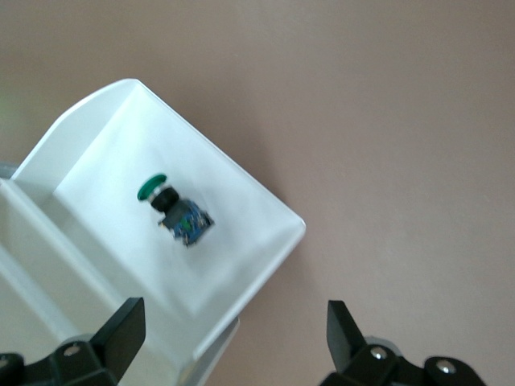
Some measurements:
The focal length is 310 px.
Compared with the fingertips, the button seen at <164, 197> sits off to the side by 85 millimetres left.
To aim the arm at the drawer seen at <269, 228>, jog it 23 millimetres right and 4 millimetres up.
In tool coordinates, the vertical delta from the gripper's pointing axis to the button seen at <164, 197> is 38 millimetres up.
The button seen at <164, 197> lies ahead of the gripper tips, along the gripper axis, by 162 millimetres.
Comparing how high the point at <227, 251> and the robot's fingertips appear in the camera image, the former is higher.
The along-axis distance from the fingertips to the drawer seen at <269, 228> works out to 166 millimetres.
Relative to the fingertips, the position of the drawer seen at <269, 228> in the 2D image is higher.
